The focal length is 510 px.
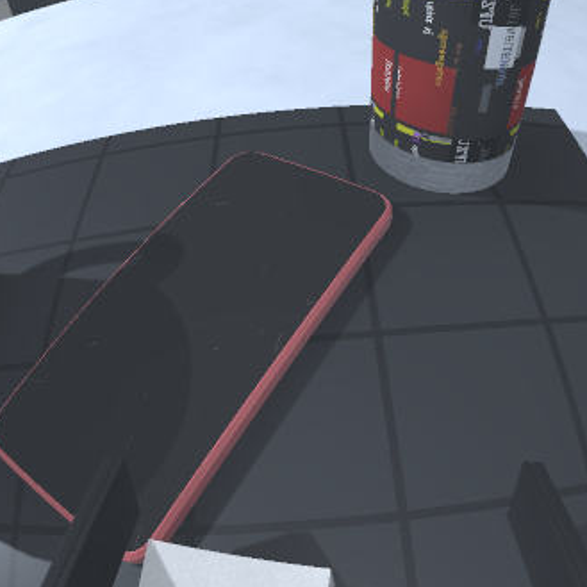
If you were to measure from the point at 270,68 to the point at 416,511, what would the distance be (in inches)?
9.15

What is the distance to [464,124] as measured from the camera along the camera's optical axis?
161 millimetres

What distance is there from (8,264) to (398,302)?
0.506ft

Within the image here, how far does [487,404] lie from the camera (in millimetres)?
134

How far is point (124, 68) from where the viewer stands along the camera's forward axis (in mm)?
283

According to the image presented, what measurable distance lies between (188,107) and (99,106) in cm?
5.8

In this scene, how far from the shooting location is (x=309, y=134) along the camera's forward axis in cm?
21.6

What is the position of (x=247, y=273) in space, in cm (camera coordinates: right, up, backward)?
(-1.5, 0.6, -15.9)

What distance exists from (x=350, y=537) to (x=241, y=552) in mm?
28

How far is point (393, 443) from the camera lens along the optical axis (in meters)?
0.130

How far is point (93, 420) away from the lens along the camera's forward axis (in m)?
0.133

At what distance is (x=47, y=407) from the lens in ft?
0.449

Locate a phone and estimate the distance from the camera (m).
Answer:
[190,339], 0.146 m

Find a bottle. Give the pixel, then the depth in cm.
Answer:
(457,16), 13.1 cm

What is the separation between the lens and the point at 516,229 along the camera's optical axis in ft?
0.571

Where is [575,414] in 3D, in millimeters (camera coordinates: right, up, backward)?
(82, -34, -129)
